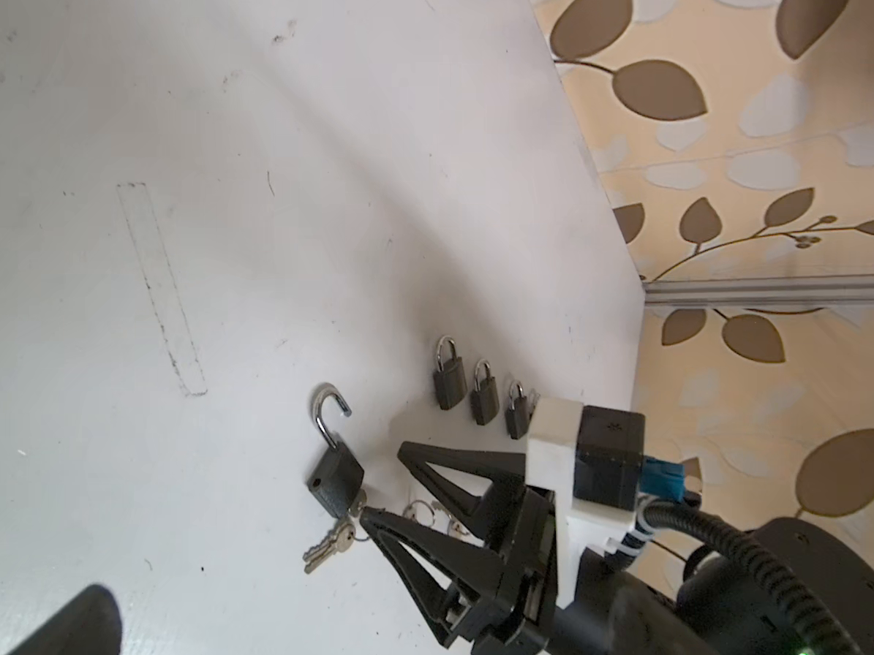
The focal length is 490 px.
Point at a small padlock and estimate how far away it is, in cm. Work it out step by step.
Pixel: (483, 385)
Opposite edges: (479, 361), (487, 423)
Size in pixels = √((487 − 479)² + (423 − 361)²) = 63 px
True size ≈ 5.1 cm
Depth = focal length × true size ÷ size in pixels = 490 × 5.1 ÷ 63 = 39.7 cm
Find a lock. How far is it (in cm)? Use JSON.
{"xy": [336, 479], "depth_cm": 28.4}
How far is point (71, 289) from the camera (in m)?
0.186
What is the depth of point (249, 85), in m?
0.242
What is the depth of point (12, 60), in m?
0.169
